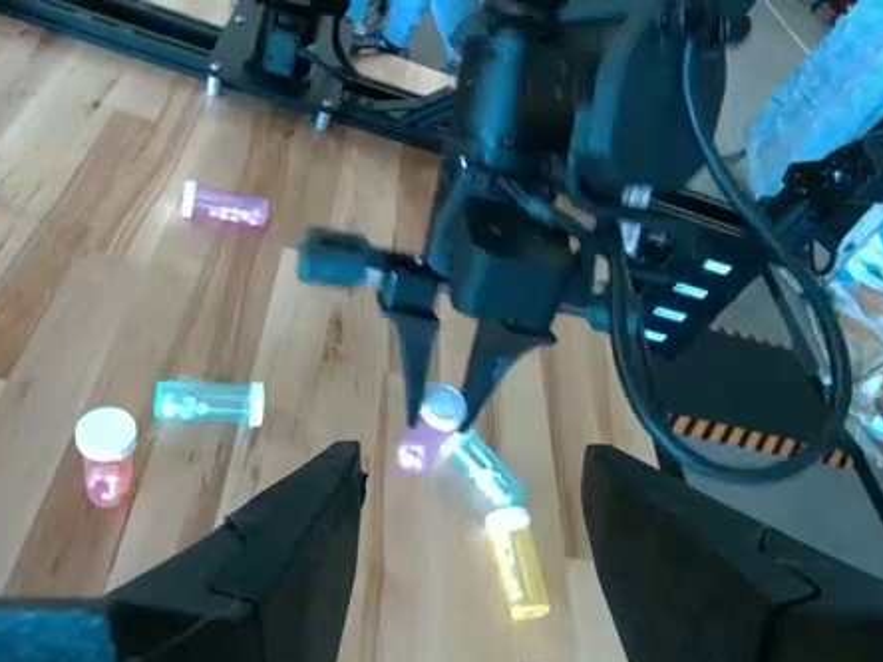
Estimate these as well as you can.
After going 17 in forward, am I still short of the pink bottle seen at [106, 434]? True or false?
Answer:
False.
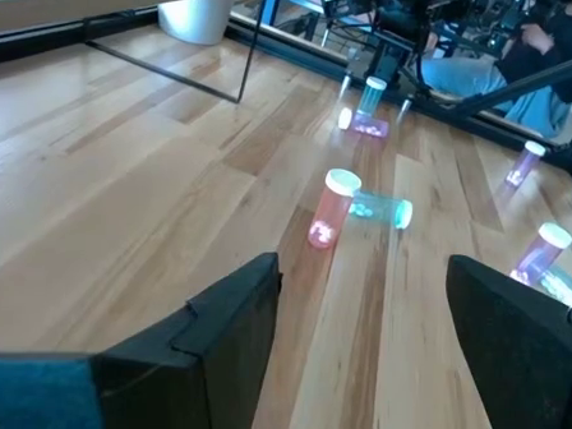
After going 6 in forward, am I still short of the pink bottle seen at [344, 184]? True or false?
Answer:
True.
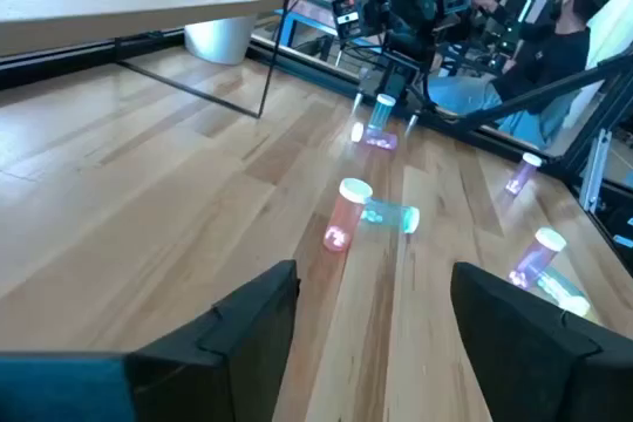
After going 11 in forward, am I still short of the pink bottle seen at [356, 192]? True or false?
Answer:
False.
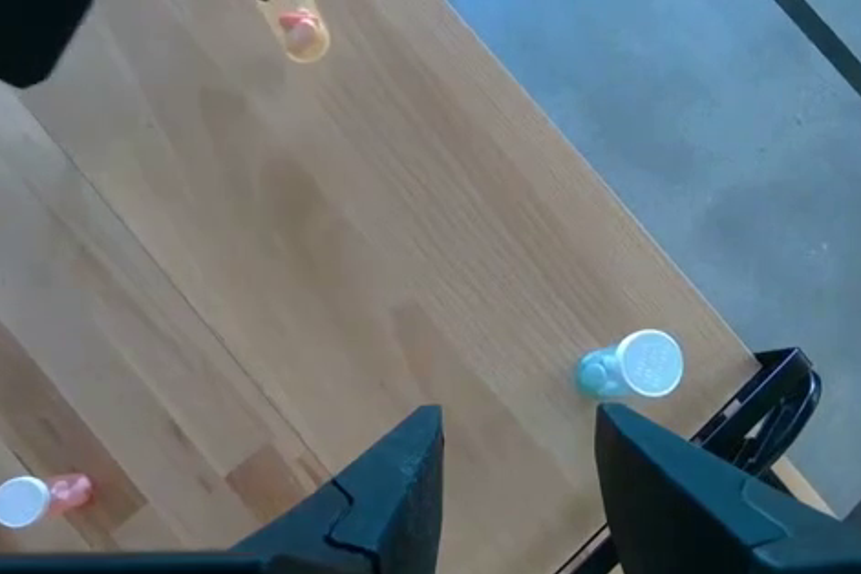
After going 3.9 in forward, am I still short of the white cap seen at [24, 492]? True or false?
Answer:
True.
